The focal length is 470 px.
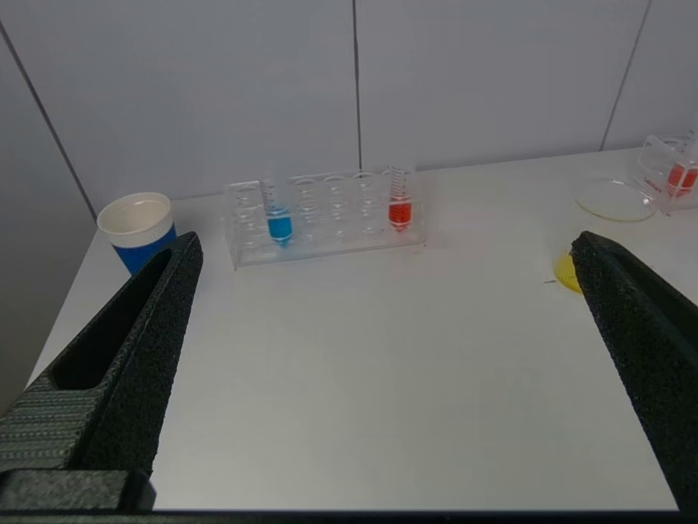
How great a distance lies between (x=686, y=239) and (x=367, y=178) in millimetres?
411

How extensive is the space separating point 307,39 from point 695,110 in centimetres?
61.9

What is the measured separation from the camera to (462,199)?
25.61 inches

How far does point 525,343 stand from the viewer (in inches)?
18.15

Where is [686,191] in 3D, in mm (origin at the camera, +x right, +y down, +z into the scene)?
(438, -92, 601)

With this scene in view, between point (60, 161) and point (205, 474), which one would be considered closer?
point (205, 474)

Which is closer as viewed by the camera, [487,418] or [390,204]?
[487,418]

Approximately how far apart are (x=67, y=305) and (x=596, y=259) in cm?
58.7

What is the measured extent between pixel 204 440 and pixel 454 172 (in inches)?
19.99

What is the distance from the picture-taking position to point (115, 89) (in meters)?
0.599

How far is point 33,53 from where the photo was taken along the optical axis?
55.6cm

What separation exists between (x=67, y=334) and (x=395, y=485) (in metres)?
0.384

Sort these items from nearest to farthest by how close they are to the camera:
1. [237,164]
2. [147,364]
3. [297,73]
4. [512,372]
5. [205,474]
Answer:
[147,364]
[205,474]
[512,372]
[297,73]
[237,164]

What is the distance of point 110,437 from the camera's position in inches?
2.86

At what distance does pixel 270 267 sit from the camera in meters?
0.571

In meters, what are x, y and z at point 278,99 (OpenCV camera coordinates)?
(-0.095, -0.220, 0.632)

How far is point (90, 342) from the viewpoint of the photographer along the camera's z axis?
8.3 centimetres

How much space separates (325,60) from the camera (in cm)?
60.5

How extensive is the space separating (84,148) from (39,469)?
70.1 centimetres

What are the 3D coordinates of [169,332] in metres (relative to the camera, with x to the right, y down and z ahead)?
(-0.037, 0.015, 0.098)

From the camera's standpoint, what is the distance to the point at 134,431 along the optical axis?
8.2 centimetres

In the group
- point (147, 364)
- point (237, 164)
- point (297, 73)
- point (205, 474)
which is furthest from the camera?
point (237, 164)

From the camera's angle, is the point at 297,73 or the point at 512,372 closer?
the point at 512,372
